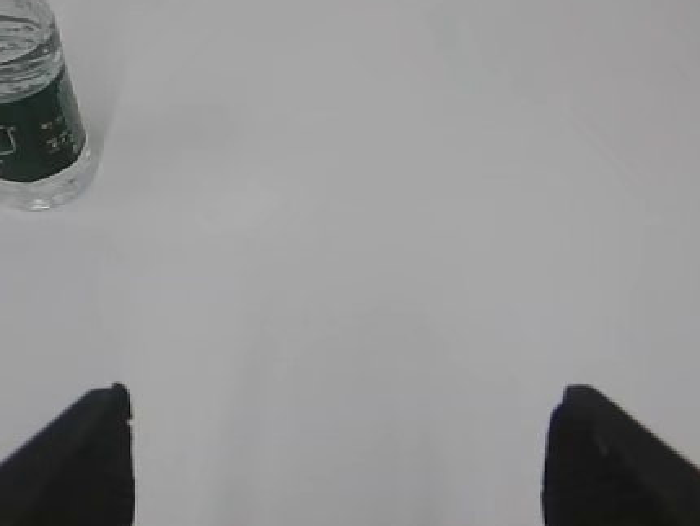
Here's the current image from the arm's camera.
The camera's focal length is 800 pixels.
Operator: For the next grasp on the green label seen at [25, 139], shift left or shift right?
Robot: Left
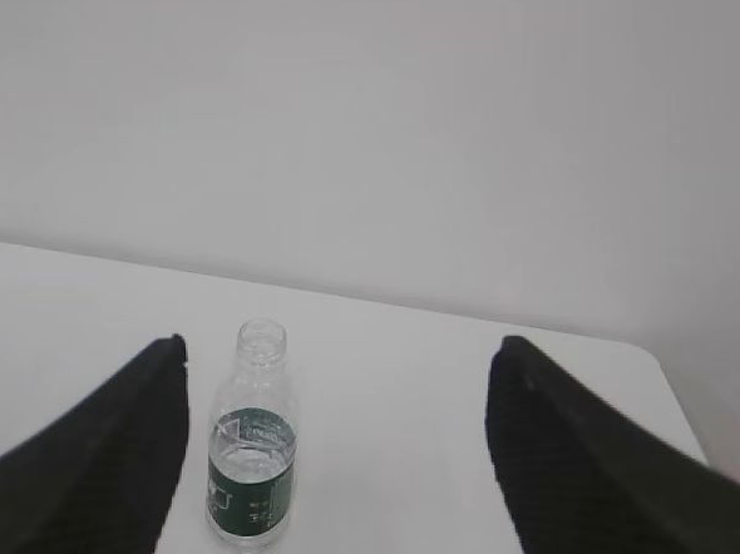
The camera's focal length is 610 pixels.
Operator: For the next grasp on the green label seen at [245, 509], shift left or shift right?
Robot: Left
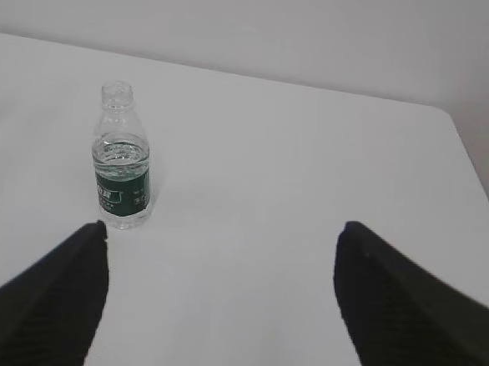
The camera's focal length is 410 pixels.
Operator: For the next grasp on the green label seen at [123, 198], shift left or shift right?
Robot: Left
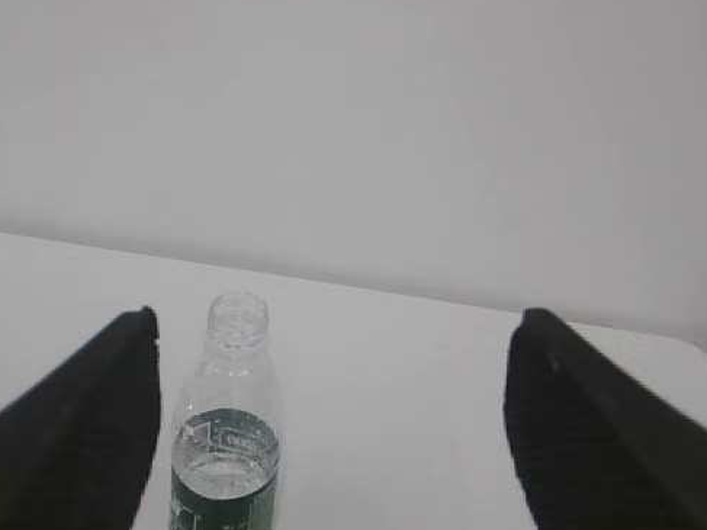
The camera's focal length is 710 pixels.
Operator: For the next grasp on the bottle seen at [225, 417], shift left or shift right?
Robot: Left
